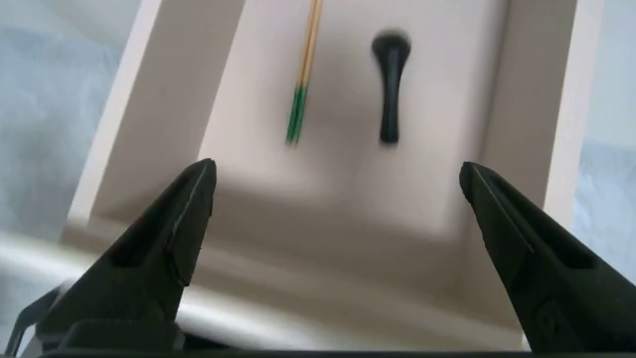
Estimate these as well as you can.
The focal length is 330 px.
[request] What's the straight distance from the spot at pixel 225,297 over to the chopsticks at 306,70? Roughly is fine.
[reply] around 29 cm
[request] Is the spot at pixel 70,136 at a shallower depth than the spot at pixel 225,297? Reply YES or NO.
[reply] NO
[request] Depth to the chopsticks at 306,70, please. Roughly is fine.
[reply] around 41 cm
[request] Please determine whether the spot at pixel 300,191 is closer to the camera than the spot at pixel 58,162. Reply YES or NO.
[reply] YES
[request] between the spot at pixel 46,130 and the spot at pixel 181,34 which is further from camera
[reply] the spot at pixel 46,130
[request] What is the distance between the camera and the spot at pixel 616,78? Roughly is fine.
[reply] around 46 cm
